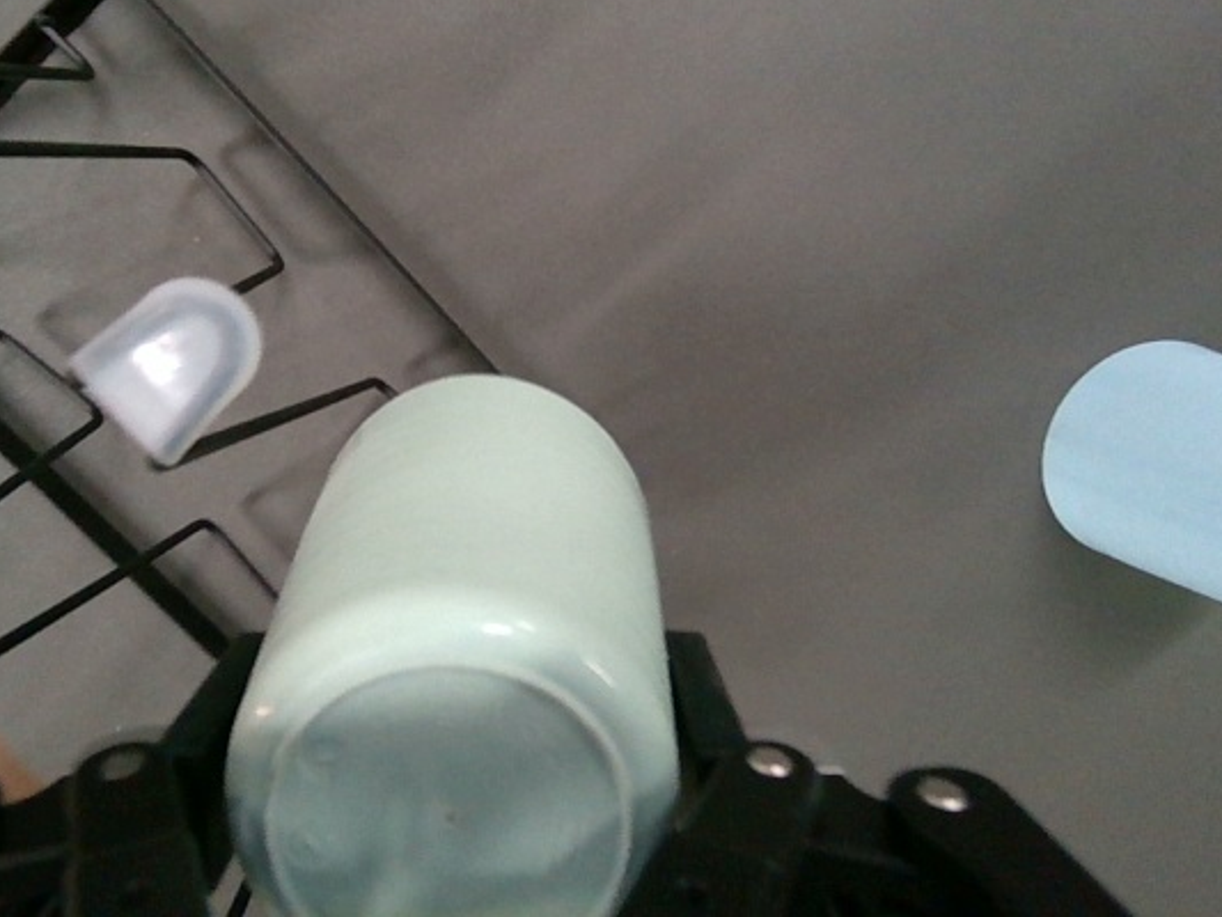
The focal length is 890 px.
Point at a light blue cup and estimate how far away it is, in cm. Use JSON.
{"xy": [1147, 468], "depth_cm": 25.9}
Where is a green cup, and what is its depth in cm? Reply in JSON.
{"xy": [459, 620], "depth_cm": 11.0}
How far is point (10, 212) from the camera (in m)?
0.269
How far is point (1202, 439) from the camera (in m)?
0.247
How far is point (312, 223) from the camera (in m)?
0.273
